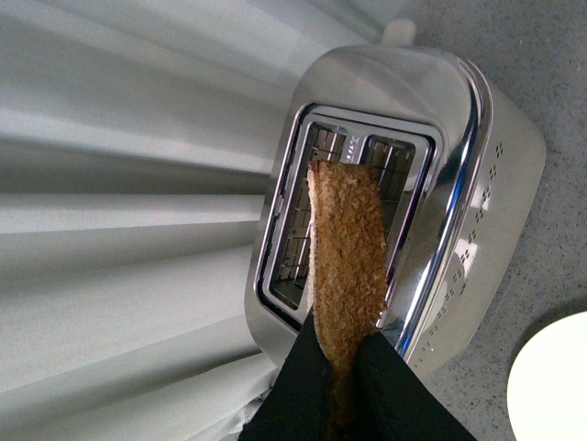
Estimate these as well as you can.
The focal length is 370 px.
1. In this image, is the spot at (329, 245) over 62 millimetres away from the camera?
Yep.
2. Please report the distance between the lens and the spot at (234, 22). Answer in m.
0.297 metres.
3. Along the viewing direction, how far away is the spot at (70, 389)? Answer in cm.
38.4 centimetres.
